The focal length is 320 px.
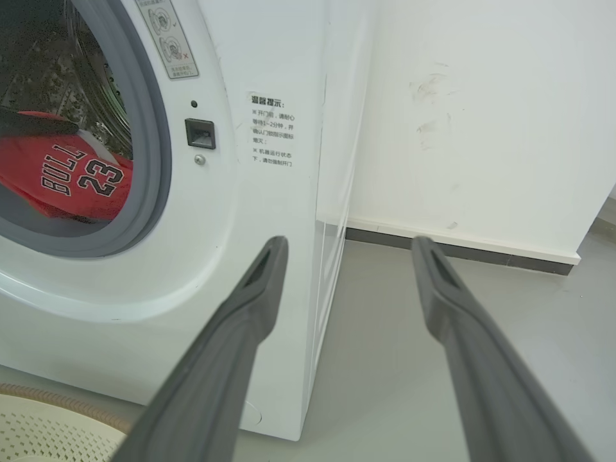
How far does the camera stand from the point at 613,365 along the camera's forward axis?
61.9 cm

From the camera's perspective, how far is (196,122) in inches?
10.05

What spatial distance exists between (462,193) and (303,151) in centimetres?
73.1

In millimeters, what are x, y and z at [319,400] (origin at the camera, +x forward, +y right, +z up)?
(566, 20, -303)

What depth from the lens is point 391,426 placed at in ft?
1.73

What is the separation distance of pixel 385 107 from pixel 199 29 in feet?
2.08

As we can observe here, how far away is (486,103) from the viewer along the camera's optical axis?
2.294 feet

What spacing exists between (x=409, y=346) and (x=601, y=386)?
41.3cm

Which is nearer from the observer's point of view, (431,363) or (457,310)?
(457,310)

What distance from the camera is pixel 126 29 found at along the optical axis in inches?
9.20

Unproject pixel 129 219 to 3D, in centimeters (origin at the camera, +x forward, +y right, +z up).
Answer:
(32.5, -17.2, 1.2)

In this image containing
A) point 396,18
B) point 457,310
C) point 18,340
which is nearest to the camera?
point 457,310

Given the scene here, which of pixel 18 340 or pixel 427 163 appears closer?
pixel 18 340

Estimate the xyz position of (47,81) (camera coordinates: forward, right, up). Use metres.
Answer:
(0.617, -0.483, 0.279)

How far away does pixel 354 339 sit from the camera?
0.68 metres

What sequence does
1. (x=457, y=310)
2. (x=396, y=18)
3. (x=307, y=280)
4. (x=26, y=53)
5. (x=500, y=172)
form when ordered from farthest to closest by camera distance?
(x=500, y=172) → (x=396, y=18) → (x=26, y=53) → (x=307, y=280) → (x=457, y=310)

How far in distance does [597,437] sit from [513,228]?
1.701ft

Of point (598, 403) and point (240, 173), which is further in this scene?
point (598, 403)

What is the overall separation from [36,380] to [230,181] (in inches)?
22.92

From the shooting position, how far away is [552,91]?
0.65 metres

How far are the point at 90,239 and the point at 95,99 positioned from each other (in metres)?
0.48

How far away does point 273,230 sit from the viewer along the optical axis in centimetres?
27.0

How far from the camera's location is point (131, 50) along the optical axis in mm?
238
